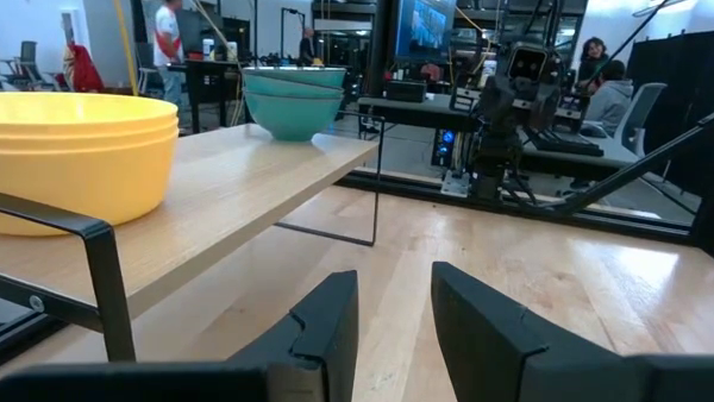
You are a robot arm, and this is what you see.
From this vantage point, how far off is the point at [11, 286]?
Answer:
~175 millimetres
Depth reading at the point at [327, 48]?
Answer:
~4355 millimetres
Between the point at [651, 49] and the point at [35, 106], which is at greater depth?
Answer:
The point at [651, 49]
i need the depth for the point at [121, 261]
Answer:
~197 millimetres
Let me know the depth of the point at [349, 181].
Answer:
~865 millimetres
